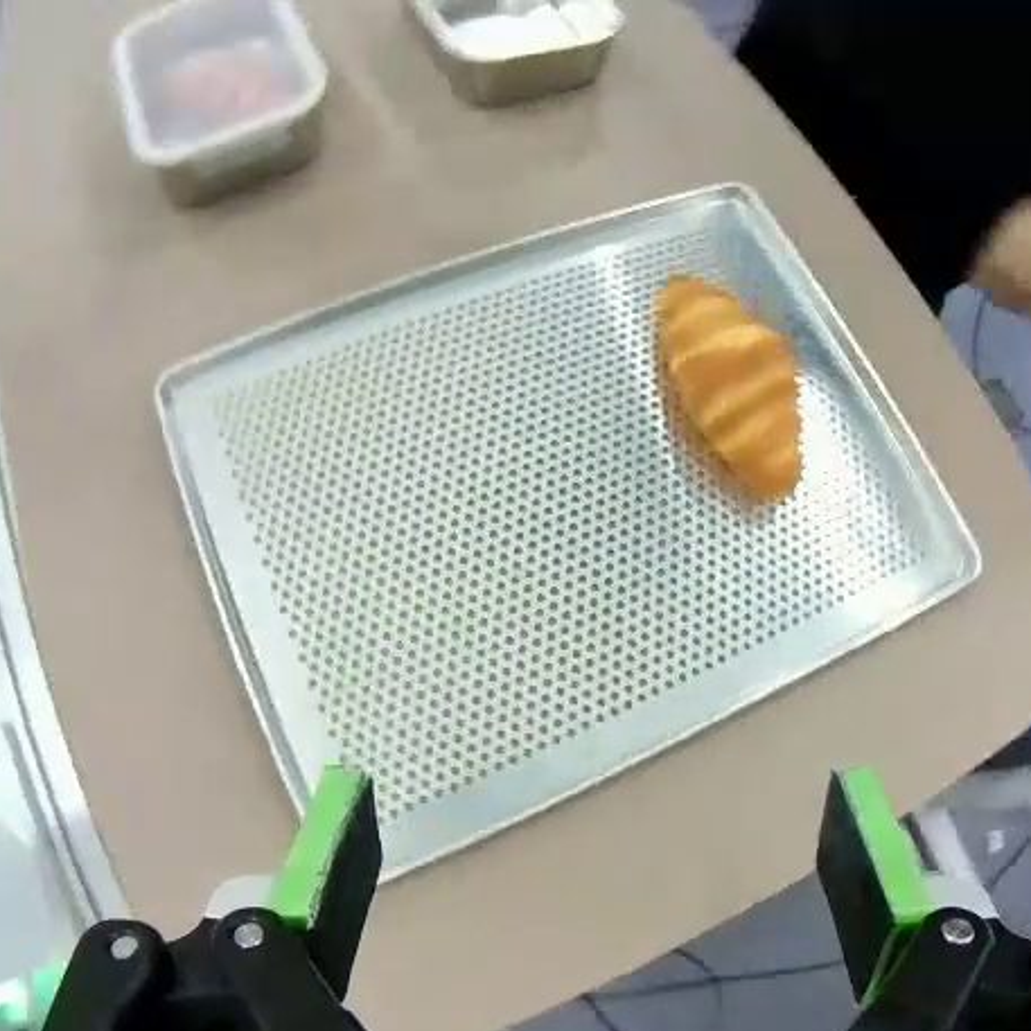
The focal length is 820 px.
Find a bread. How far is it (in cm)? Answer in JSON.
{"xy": [732, 384], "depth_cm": 42.7}
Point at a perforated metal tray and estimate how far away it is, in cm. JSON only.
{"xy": [463, 520], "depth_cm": 42.9}
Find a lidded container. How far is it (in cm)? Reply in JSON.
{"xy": [219, 86], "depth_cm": 46.3}
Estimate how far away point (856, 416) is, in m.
0.48
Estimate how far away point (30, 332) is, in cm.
42.8
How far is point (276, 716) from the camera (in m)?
0.39
